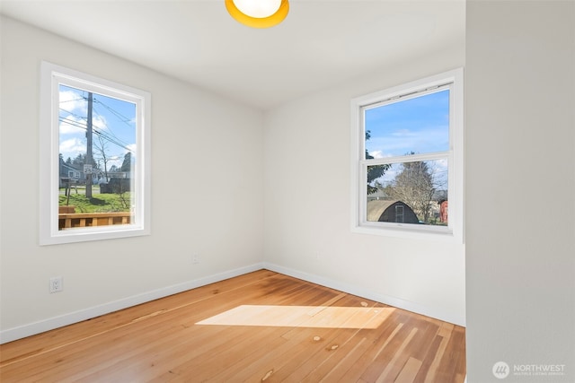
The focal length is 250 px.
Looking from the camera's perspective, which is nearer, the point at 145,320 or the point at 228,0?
the point at 228,0

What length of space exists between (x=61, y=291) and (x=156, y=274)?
0.83m

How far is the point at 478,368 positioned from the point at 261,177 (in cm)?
359

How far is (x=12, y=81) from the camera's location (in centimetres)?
204

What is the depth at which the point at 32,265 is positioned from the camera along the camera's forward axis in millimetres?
2127

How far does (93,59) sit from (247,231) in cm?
270

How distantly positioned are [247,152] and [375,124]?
75.4 inches

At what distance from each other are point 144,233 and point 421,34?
3.35m

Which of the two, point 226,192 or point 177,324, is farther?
point 226,192

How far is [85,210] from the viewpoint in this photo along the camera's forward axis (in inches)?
99.7

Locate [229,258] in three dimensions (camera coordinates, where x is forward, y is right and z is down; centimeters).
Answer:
(366, -83, 97)

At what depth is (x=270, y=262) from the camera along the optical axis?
13.3 feet

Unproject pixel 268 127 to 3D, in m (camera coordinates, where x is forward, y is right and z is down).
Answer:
(4.12, -0.31, -1.03)

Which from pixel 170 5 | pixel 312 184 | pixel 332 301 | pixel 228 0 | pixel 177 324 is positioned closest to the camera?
pixel 228 0

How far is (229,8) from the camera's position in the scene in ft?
4.94

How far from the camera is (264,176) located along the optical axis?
418 centimetres

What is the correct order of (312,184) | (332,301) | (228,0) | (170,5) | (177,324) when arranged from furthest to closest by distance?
(312,184)
(332,301)
(177,324)
(170,5)
(228,0)

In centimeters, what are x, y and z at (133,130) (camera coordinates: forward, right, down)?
(286, -173, -69)

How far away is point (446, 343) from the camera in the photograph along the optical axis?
203 cm

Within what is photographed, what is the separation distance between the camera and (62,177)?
2369 mm

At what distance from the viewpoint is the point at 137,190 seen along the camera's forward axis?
9.41 feet

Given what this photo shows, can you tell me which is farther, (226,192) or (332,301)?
(226,192)

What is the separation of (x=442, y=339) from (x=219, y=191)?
2.93 meters
